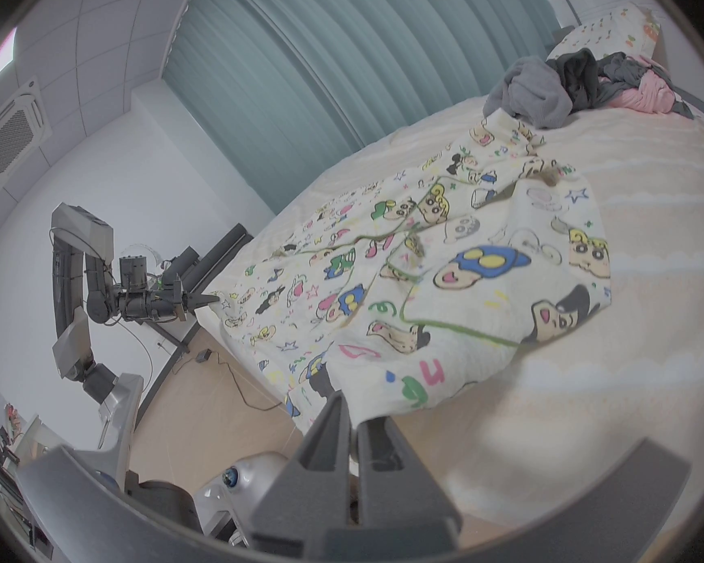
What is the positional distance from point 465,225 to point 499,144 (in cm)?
13.5

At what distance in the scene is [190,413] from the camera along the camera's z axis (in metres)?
1.03

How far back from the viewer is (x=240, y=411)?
82.5cm

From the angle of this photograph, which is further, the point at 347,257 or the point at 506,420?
the point at 347,257

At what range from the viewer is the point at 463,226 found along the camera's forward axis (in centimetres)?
20.3

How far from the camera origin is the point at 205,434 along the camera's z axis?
815mm

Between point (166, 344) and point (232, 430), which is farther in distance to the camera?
point (166, 344)

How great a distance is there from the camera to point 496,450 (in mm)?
74

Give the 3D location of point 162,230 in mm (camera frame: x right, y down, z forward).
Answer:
(-2158, -584, 1830)

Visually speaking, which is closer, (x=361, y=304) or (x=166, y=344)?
(x=361, y=304)

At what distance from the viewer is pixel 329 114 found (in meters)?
1.42

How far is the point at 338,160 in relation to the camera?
172.2cm

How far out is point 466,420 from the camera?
92mm

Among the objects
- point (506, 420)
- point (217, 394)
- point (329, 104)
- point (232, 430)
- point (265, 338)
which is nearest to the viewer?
point (506, 420)

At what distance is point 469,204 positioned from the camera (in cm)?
21.5

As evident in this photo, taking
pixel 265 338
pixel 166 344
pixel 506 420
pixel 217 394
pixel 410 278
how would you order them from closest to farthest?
pixel 506 420 < pixel 410 278 < pixel 265 338 < pixel 217 394 < pixel 166 344

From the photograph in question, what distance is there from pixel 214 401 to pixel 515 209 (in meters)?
1.49

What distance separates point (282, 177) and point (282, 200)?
12.81 inches

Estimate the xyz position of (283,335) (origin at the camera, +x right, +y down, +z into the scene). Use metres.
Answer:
(-0.083, 0.066, 0.245)

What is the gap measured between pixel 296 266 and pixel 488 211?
11.79 inches

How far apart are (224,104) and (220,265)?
180.0 centimetres

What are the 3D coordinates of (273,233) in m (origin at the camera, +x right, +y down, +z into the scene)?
(-0.327, -0.199, 0.831)

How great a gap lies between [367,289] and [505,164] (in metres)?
0.22
